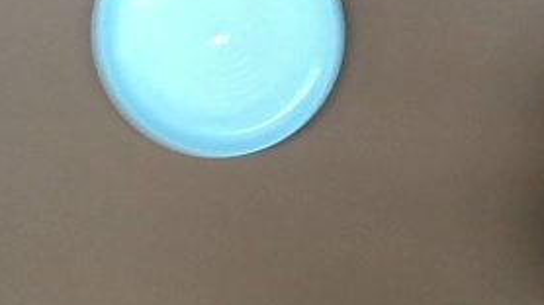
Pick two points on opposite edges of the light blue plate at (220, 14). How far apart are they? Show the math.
Actual size ≈ 19.1 cm
Edge pixels: (92, 33), (343, 33)
Size in the image = 343 − 92 = 251 px
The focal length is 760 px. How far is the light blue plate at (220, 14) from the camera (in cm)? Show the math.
Distance from the camera = focal length × actual size ÷ size in the image = 760 × 19.1 ÷ 251 = 57.8 cm
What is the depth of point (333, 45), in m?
0.581
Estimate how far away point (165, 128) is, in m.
0.596
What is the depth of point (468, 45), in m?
0.596
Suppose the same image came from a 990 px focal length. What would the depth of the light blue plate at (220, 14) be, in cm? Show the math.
Distance from the camera = focal length × actual size ÷ size in the image = 990 × 19.1 ÷ 251 = 75.3 cm
